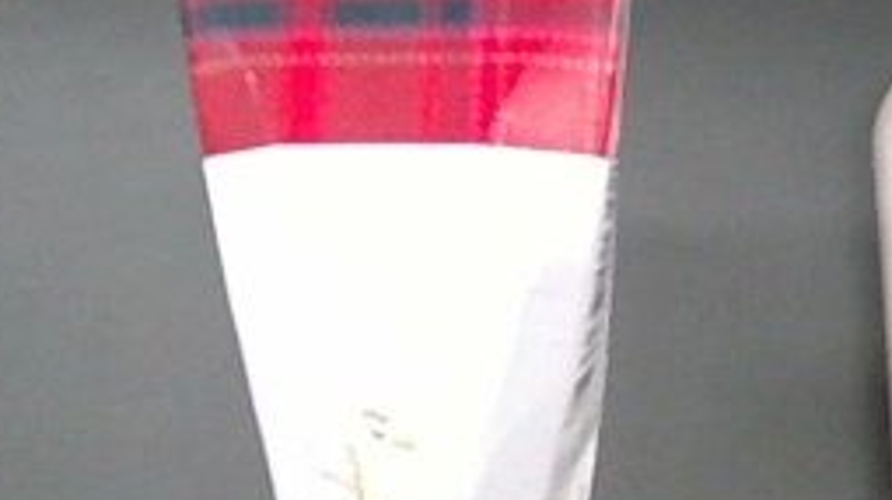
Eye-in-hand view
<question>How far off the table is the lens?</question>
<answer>508 mm</answer>
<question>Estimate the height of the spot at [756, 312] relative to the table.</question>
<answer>0 mm</answer>
